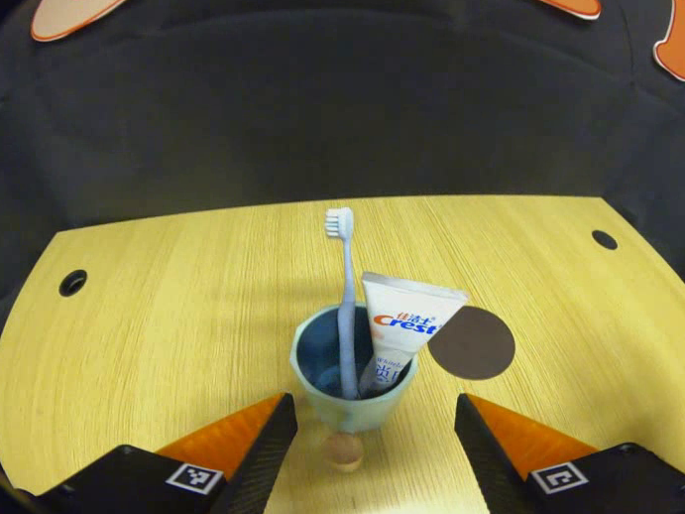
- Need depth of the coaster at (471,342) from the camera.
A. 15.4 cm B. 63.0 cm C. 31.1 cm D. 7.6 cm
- C.
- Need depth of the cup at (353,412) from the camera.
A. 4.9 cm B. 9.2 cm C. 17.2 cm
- C.
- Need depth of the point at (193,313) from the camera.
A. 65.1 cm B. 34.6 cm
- B.
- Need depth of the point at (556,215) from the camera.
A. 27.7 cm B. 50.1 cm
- B.
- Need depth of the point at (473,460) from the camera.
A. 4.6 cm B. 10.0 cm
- B.
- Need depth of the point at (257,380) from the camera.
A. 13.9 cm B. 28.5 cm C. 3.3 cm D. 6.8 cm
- B.
